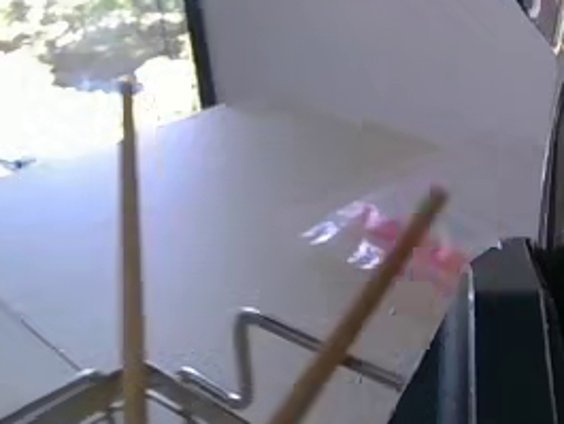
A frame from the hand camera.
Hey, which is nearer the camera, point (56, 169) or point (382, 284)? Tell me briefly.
Point (382, 284) is closest.
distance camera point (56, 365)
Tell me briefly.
Around 542 millimeters.
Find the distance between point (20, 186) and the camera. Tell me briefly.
813 millimeters, roughly.
